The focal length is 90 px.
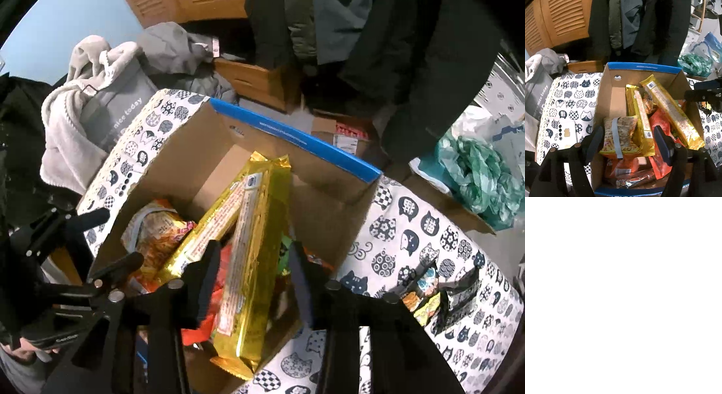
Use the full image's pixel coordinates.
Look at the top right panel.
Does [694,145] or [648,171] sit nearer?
[694,145]

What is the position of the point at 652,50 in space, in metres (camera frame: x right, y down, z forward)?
(0.181, -0.308, 0.519)

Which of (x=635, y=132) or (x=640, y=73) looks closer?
(x=635, y=132)

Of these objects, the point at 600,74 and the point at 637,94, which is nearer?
the point at 637,94

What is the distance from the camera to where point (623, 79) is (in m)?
0.301

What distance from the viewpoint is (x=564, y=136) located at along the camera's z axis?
24.5cm

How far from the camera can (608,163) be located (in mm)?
162

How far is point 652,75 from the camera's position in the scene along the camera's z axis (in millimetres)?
238

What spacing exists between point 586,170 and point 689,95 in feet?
1.004

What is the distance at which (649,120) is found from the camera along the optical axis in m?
0.208

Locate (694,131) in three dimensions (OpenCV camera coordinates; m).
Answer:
(0.141, 0.065, 0.134)

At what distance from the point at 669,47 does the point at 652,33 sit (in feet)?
0.563

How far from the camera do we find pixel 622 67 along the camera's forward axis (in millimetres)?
255

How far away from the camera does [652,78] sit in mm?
229

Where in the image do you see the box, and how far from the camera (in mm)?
(611,97), 315 mm

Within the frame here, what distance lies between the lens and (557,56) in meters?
0.475

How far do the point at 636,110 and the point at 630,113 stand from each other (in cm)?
2.6

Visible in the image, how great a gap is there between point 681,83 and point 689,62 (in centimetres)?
30.4
